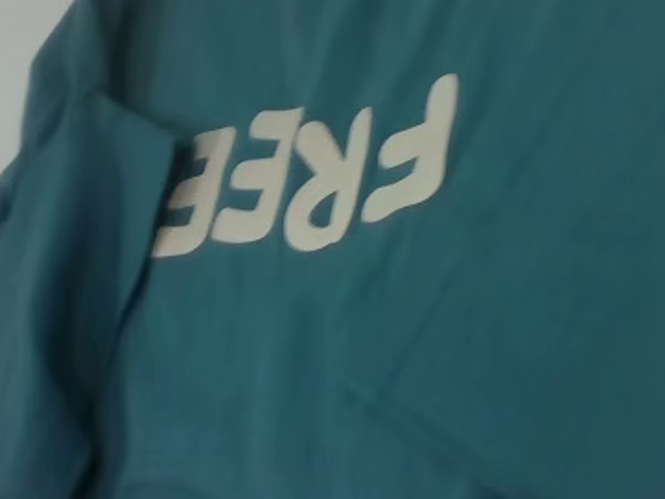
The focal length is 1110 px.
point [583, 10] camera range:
31.5 centimeters
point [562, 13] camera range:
32.2 centimeters
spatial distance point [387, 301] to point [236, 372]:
6.6 centimeters
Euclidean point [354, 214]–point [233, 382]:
6.7 centimeters
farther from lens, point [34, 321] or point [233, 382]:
Point [34, 321]
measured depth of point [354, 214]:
35.4 centimeters
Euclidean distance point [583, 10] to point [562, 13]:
0.8 centimeters
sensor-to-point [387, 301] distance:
32.6 centimeters
